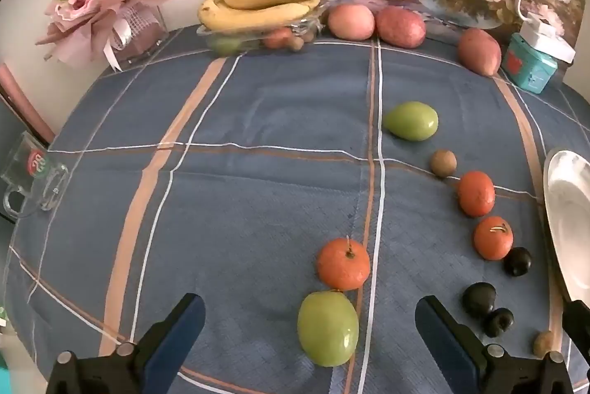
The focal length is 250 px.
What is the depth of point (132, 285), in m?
0.183
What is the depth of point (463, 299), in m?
0.158
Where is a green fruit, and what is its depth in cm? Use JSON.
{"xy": [327, 329], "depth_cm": 13.6}
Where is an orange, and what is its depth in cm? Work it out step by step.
Pixel: (344, 264)
Edge pixels: (315, 264), (369, 264)
Apparent span = 369 − 315 = 54 px
Real span ≈ 3.5 cm
Distance from the camera = focal length × real span ÷ apparent span = 250 × 3.5 ÷ 54 = 16.2 cm
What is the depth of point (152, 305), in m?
0.176
